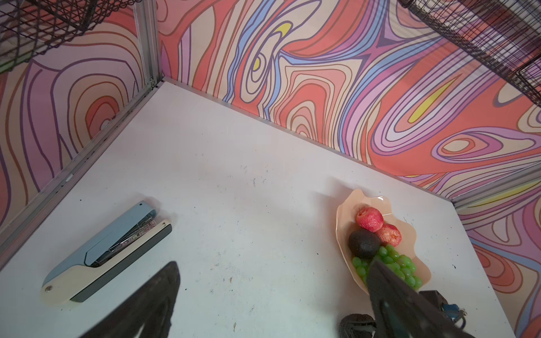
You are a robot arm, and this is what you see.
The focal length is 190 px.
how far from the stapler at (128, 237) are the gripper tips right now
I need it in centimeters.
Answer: 30.5 cm
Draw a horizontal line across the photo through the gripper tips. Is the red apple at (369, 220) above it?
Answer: yes
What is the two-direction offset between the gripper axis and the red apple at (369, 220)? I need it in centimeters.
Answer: 23.9 cm to the right, then 22.5 cm down
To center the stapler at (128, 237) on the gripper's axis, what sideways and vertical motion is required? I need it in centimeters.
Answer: 22.1 cm to the left, then 13.7 cm down
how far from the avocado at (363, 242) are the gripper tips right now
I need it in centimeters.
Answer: 39.7 cm
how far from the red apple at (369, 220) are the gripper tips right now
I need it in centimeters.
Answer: 43.8 cm
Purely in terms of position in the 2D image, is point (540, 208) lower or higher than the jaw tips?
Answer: higher
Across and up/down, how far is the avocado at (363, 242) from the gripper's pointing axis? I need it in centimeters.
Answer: 20.6 cm to the right, then 24.0 cm down
